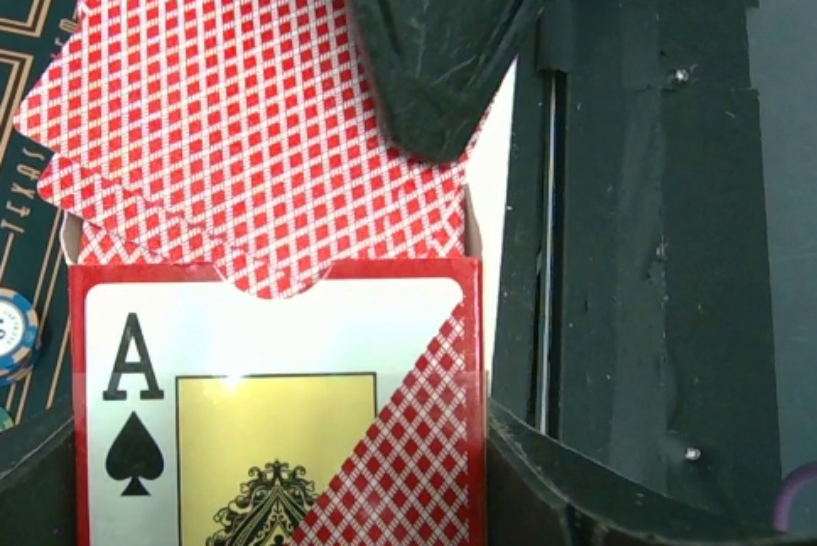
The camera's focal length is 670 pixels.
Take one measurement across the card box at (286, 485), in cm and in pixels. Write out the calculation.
Real size ~ 5.1 cm
Edge pixels: (80, 489), (483, 482)
Size in the image = sqrt((483 - 80)**2 + (489 - 482)**2) = 403 px
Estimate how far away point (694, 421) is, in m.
0.370
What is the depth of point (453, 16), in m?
0.099
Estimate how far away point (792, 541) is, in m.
0.033
